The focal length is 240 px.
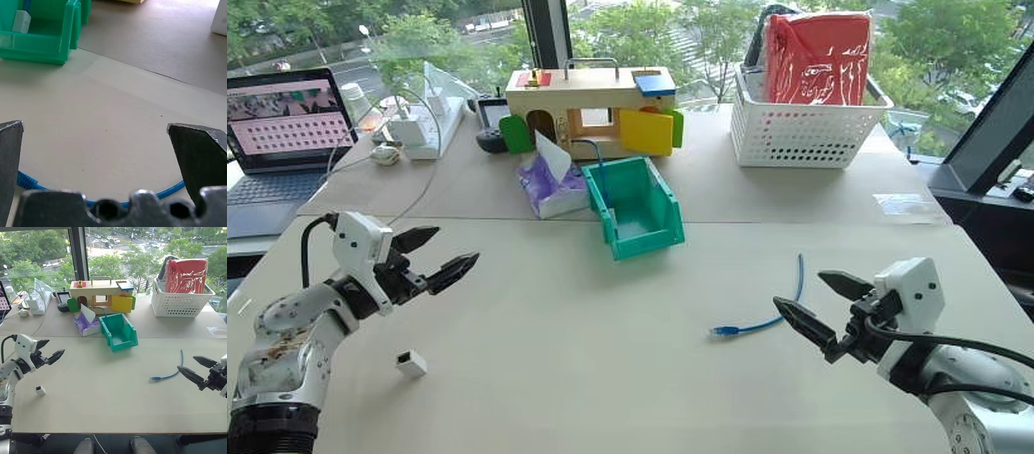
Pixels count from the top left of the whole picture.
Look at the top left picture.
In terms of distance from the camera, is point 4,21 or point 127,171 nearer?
point 127,171

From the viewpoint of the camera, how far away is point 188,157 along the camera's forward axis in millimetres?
91

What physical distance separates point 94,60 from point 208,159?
28.7 cm

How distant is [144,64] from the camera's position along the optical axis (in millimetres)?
348

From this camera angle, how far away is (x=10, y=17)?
1.110 ft

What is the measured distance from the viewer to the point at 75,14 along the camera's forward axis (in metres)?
0.30

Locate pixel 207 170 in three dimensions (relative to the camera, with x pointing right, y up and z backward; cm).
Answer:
(2.9, -1.8, -7.8)

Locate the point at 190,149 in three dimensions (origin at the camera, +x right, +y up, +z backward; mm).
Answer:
(28, -13, -90)

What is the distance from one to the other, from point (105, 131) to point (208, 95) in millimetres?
145

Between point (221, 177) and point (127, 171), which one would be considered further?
point (127, 171)

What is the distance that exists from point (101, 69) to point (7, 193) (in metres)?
0.27

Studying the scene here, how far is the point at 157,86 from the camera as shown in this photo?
0.31m

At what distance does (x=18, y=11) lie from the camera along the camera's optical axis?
0.35 meters

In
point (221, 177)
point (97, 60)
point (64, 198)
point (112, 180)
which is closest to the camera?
point (64, 198)

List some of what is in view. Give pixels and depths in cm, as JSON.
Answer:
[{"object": "small pale block", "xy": [20, 21], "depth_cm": 34.8}]

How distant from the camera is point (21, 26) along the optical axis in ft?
1.14

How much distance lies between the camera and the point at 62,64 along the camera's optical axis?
1.032 feet

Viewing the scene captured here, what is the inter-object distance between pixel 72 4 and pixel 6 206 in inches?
10.83
